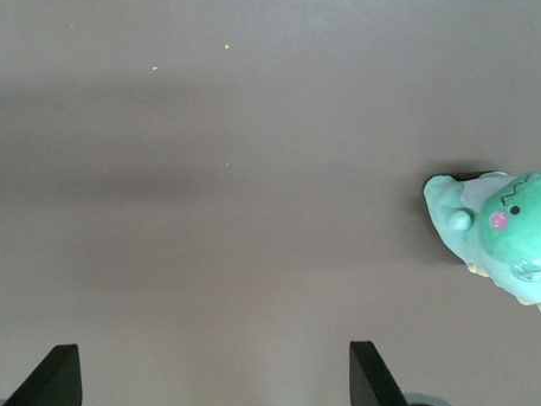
> please estimate depth for the spot at (335, 60)
(Unit: millimeters) Tell me briefly.
Roughly 509 mm.
> How distant is the spot at (424, 97) from the spot at (381, 343)? (Unit: millimeters) Tell me briefly.
My estimate is 339 mm.
> how far apart the spot at (276, 221) and the spot at (166, 206)
(Unit: millimeters) Tell me briefly.
Roughly 137 mm.
